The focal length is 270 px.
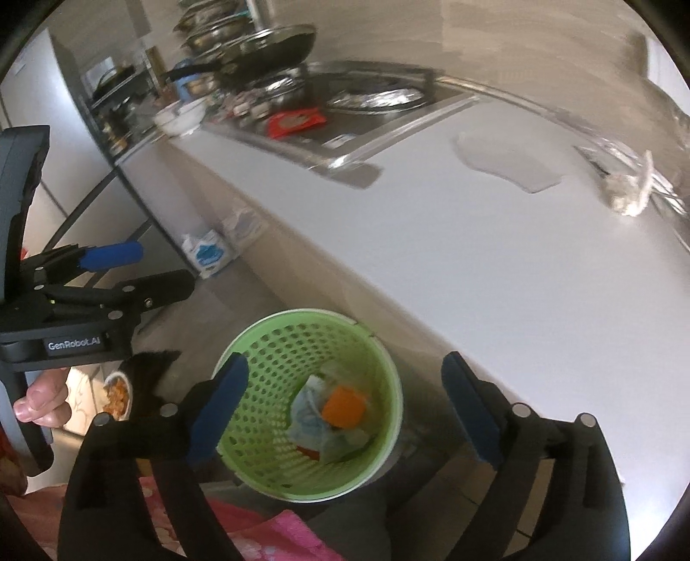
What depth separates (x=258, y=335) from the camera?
0.383 metres

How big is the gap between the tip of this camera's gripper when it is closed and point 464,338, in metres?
0.089

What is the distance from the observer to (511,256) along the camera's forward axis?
0.640 ft

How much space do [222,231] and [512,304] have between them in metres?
1.409

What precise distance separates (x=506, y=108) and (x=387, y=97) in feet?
0.861

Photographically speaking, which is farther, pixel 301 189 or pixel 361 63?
pixel 361 63

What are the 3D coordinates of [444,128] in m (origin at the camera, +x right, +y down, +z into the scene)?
(0.153, -0.237, 0.335)

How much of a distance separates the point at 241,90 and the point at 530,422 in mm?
933

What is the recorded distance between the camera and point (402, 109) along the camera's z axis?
0.378 meters

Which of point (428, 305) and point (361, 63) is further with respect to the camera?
point (361, 63)

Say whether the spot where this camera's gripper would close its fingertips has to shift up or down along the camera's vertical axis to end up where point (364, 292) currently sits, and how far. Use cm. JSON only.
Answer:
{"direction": "up", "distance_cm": 3.0}

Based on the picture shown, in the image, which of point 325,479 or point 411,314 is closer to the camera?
point 411,314

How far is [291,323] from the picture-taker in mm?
388

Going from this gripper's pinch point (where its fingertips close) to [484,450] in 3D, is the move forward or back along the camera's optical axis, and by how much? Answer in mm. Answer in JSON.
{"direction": "back", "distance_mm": 64}

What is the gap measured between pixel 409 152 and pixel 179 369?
4.511 ft

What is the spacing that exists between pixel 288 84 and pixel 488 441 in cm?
84.1

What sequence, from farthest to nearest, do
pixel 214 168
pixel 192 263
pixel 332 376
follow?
1. pixel 192 263
2. pixel 332 376
3. pixel 214 168

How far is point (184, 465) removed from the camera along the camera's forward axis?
0.168 ft

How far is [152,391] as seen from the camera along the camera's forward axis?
106.2cm

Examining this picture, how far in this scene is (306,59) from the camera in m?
0.743

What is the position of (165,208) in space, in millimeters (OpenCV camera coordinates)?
(-914, -387, 1099)

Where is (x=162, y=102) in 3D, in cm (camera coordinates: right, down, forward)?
(-86.7, -86.9, 82.0)

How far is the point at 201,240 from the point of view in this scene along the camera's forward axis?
1.289 meters

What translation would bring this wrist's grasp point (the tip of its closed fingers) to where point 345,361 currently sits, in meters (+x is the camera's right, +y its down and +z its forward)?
(0.002, 0.105, 0.346)

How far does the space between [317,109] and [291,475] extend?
24.78 inches

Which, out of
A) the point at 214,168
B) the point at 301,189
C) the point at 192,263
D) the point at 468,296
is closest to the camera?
the point at 468,296

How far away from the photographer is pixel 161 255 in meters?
1.178
